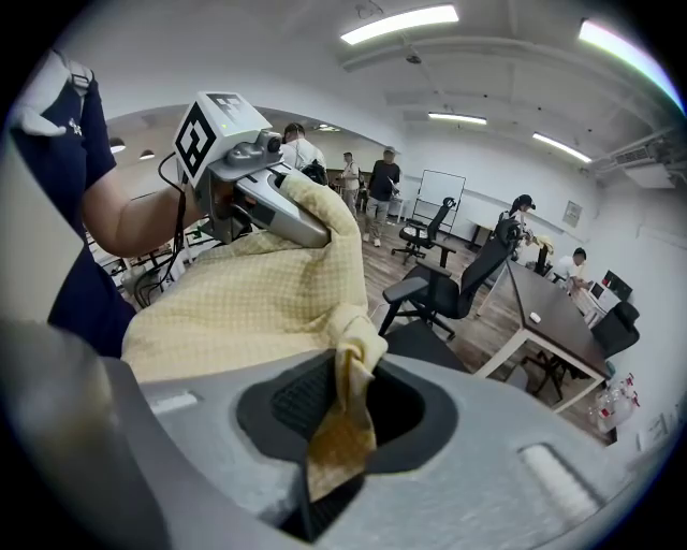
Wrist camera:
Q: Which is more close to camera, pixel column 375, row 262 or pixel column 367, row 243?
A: It looks like pixel column 375, row 262 is nearer.
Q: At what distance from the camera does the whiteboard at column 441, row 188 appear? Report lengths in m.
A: The depth is 4.10 metres.
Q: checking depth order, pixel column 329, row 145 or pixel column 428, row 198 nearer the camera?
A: Pixel column 428, row 198 is closest.
